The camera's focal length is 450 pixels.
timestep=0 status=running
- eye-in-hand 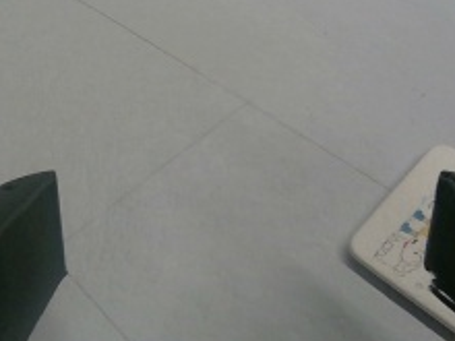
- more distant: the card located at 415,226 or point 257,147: Point 257,147
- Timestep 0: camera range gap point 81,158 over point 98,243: 0.021 m
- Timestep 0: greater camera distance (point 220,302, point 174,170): Point 174,170
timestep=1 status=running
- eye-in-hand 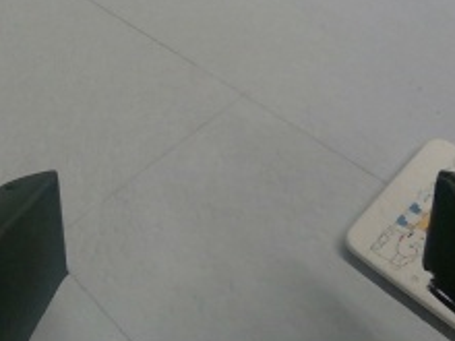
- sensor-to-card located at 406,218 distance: 0.139 m
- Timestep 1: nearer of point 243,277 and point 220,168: Point 243,277
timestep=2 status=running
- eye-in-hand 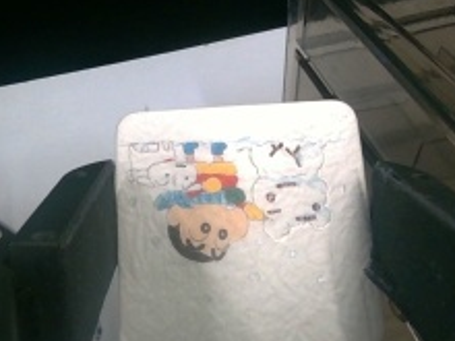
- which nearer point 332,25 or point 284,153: Point 284,153
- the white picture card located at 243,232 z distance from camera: 0.088 m
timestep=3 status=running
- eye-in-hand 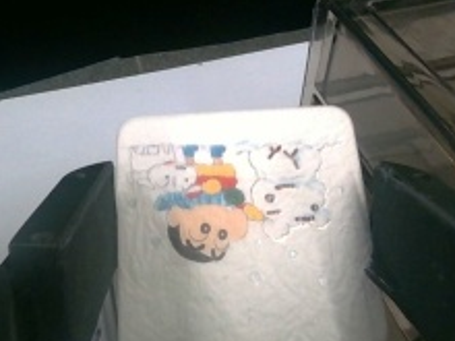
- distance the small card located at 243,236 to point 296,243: 0.011 m
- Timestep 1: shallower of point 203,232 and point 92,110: Point 203,232
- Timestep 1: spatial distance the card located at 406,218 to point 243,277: 0.053 m
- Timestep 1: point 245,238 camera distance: 0.140 m
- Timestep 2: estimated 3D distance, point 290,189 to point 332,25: 0.075 m
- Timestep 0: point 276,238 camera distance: 0.142 m
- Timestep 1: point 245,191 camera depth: 0.151 m
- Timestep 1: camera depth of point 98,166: 0.155 m
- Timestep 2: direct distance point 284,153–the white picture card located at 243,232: 0.018 m
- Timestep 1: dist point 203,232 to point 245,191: 0.021 m
